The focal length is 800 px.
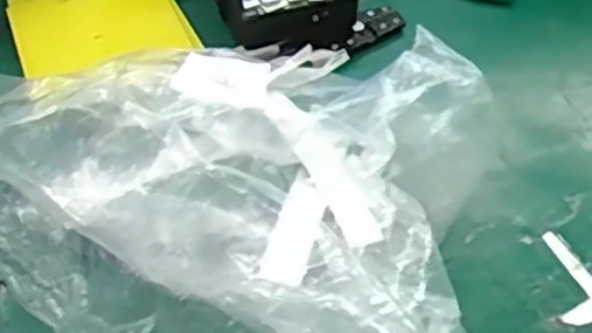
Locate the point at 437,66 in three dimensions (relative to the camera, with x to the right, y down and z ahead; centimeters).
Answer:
(8.7, -6.4, 51.5)

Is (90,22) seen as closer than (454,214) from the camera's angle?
No

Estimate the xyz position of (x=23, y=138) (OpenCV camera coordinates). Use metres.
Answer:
(-0.165, -0.017, 0.472)

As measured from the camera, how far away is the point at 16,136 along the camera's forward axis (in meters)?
0.472

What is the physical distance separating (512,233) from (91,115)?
0.281 metres

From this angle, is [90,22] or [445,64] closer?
[445,64]

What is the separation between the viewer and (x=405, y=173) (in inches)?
22.06

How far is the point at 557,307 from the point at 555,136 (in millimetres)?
139

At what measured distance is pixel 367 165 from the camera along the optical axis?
0.479 meters

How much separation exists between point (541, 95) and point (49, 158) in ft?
1.216

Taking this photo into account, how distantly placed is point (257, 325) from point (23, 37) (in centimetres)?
39.2

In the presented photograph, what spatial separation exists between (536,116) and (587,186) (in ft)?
0.217

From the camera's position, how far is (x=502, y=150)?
57.9 cm

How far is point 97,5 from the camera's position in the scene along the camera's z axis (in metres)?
0.708

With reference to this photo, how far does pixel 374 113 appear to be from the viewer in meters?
0.491

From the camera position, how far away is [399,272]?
477 mm

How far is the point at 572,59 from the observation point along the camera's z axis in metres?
0.670

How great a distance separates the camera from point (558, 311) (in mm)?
516

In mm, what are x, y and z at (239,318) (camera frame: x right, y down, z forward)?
(-32, 84, 454)

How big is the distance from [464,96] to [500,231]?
0.316 ft
